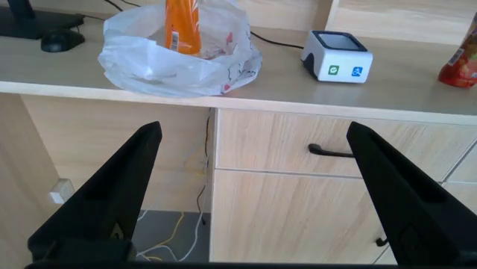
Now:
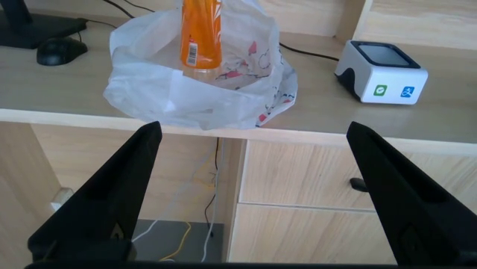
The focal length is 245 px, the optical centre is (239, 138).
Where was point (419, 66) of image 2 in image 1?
[366, 50]
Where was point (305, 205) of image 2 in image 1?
[273, 171]
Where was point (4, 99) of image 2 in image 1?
[15, 76]
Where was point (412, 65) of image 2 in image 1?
[361, 49]
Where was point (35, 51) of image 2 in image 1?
[39, 40]
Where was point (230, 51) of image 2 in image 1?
[212, 41]
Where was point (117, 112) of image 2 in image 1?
[110, 86]
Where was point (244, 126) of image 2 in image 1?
[210, 93]
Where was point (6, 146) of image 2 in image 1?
[8, 135]
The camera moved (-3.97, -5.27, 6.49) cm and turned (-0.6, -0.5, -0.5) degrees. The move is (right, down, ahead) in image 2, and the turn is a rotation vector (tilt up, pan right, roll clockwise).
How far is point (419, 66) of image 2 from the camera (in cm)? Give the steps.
Same point in image 1: (366, 50)
Lens distortion: small
With the camera's turn undone = (366, 50) rotated by (0.6, 0.5, 0.5) degrees = (370, 48)
Parallax in x = 370 − 419 = -49 px
Pixels from centre = 370 − 239 = 131 px
Depth = (focal length × move right − pixels from centre × move ahead) / parallax = (245 × (-3.97) − 131 × 6.49) / (-49) = (-972.65 − 850.19) / (-49) = -1822.84 / (-49) = 37.2 cm
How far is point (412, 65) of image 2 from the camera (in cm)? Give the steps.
Same point in image 1: (361, 49)
Lens distortion: small
With the camera's turn undone = (361, 49) rotated by (0.6, 0.5, 0.5) degrees = (365, 47)
Parallax in x = 365 − 412 = -47 px
Pixels from centre = 365 − 239 = 126 px
Depth = (focal length × move right − pixels from centre × move ahead) / parallax = (245 × (-3.97) − 126 × 6.49) / (-47) = (-972.65 − 817.74) / (-47) = -1790.39 / (-47) = 38.1 cm
